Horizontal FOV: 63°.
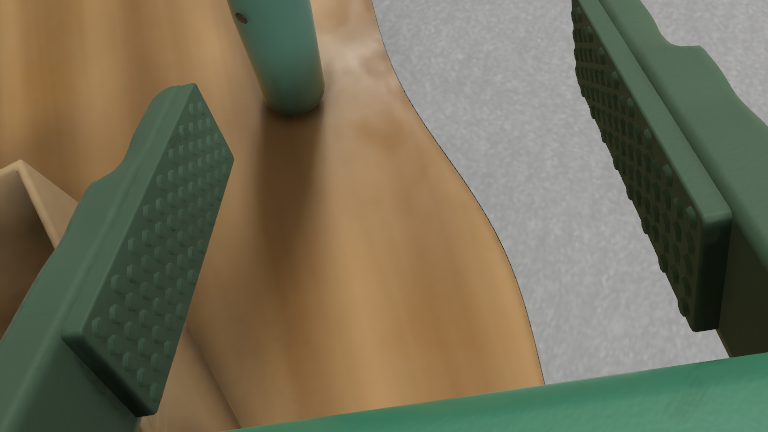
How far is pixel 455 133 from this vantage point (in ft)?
0.930

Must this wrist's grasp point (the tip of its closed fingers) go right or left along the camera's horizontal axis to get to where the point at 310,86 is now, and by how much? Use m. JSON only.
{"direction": "left", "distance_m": 0.032}

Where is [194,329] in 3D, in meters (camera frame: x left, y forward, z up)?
(0.077, 0.257, -0.046)

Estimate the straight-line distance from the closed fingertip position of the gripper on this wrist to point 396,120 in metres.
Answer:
0.146

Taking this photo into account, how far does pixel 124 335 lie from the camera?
97mm

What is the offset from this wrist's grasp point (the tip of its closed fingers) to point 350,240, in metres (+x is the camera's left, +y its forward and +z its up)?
(0.015, 0.126, -0.043)

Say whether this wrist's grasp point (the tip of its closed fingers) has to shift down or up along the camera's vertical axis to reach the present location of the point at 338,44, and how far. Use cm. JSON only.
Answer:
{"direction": "up", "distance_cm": 5.0}

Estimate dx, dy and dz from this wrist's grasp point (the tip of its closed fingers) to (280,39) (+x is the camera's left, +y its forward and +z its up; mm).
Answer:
(39, 91, 33)

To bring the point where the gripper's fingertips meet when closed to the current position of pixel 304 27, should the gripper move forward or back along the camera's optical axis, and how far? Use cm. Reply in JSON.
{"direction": "forward", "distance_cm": 9.4}

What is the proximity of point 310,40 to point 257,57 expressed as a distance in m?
0.022

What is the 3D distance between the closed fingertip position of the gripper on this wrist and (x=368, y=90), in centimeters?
15.3

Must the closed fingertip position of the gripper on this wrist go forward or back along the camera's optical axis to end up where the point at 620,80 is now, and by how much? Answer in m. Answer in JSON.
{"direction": "back", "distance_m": 0.043}

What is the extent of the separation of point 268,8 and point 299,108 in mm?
70

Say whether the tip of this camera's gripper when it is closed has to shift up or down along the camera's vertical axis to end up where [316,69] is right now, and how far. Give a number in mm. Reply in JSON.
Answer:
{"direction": "up", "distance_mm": 30}

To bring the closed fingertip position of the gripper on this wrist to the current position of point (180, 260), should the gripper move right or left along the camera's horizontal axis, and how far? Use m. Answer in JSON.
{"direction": "left", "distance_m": 0.038}

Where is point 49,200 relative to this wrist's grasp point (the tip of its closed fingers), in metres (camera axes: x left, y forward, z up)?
(0.094, 0.033, -0.028)

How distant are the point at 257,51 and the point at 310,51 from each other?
0.072 feet

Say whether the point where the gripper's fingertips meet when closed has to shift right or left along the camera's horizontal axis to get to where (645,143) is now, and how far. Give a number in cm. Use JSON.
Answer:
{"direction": "right", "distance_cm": 3.6}

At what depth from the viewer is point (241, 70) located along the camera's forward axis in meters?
0.298

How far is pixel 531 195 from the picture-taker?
27.3 cm
